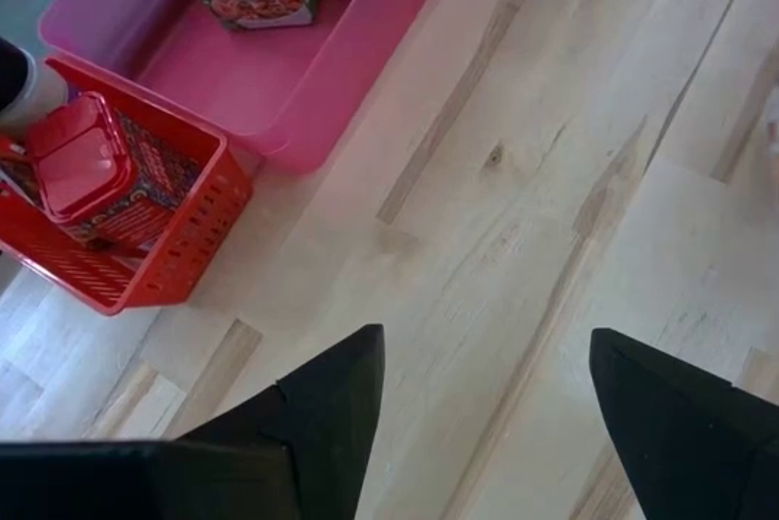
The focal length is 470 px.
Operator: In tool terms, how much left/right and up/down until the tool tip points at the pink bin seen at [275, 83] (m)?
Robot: Left: 0.131 m and up: 0.063 m.
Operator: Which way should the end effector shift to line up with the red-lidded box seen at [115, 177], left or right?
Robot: Left.
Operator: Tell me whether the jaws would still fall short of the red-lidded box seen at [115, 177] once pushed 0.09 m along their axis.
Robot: Yes.
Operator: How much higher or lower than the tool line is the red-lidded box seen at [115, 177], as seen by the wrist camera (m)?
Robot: Up: 0.017 m.
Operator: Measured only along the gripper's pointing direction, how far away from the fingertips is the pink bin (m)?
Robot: 0.256 m.
